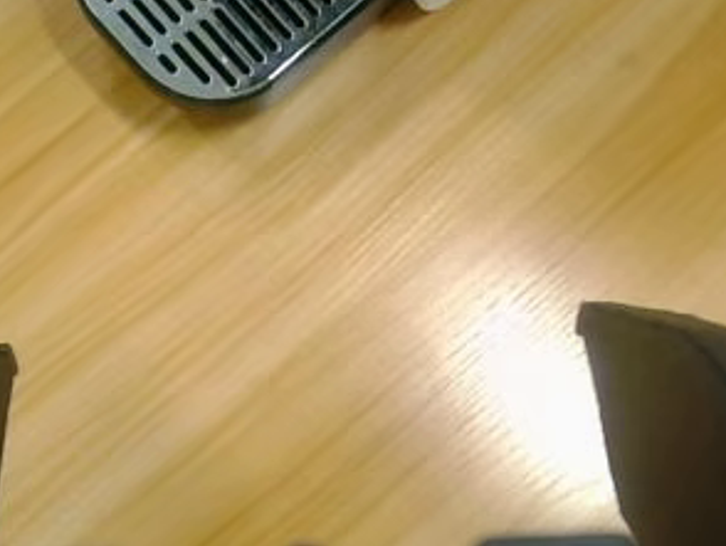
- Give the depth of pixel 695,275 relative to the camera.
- roughly 29.0cm
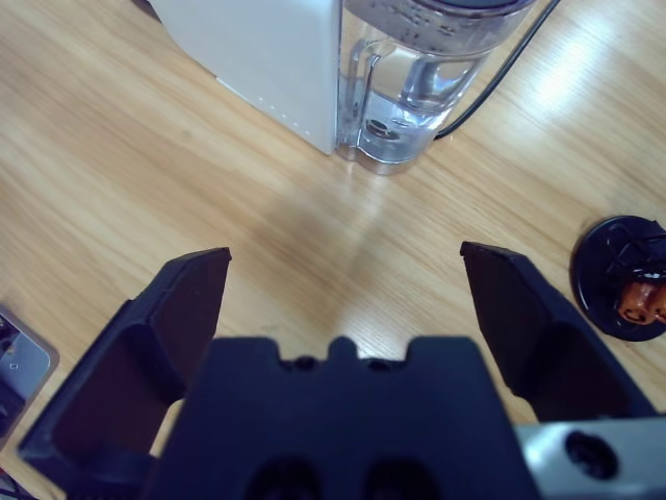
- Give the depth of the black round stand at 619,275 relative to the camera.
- roughly 26.2cm
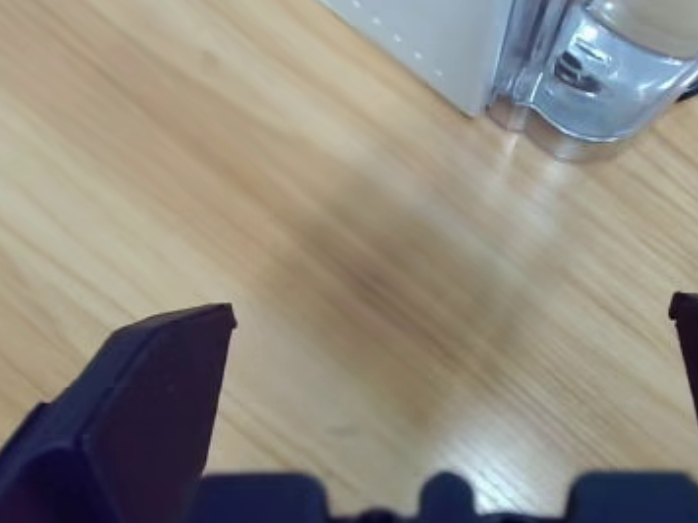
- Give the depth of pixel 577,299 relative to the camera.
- roughly 26.1cm
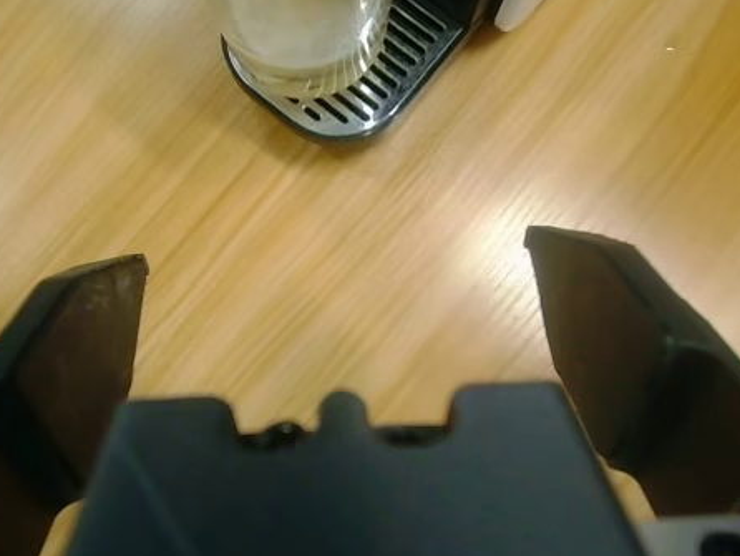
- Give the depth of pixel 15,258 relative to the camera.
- roughly 20.9cm
